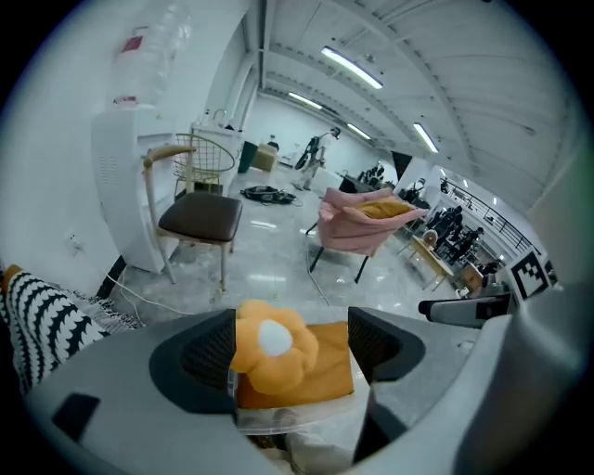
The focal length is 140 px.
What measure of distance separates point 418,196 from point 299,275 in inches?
190.75

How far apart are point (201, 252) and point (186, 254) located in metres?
0.114

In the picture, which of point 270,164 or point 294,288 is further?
point 270,164

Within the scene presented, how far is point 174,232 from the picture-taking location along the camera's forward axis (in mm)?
469

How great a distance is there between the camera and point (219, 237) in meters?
0.534

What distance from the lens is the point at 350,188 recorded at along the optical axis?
8.492ft

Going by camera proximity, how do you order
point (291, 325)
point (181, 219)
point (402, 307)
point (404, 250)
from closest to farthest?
point (291, 325) < point (181, 219) < point (402, 307) < point (404, 250)

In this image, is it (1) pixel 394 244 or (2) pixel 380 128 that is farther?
(2) pixel 380 128

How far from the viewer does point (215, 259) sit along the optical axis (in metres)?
0.931

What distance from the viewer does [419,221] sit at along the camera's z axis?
3821mm

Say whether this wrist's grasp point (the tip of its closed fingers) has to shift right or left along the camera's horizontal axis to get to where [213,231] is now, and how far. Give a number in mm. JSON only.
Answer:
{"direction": "left", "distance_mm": 351}

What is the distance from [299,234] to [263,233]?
1.415 ft

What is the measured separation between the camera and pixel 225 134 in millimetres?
1195

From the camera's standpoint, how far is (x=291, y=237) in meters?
1.510

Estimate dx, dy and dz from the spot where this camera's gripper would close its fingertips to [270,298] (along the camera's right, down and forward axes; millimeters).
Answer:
(-164, 321, 743)

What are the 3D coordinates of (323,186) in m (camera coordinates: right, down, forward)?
(0.882, -1.643, 4.237)

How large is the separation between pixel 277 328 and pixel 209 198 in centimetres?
76.6

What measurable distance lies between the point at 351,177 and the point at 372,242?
195.1 cm

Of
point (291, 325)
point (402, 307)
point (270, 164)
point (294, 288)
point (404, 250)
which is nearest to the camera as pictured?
point (291, 325)

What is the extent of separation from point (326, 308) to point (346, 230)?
57.9 cm

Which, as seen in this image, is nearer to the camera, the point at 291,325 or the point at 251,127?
the point at 291,325

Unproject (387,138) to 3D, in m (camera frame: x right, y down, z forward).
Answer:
(3.708, -4.058, 4.395)

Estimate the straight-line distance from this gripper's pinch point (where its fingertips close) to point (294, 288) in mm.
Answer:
920

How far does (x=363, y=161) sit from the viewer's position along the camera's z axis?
213.77 inches

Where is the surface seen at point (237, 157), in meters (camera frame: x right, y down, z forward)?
(-0.783, -1.111, 1.681)

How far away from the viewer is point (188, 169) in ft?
2.085

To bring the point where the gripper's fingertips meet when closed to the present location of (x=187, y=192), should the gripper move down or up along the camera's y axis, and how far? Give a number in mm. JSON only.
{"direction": "up", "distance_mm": 336}
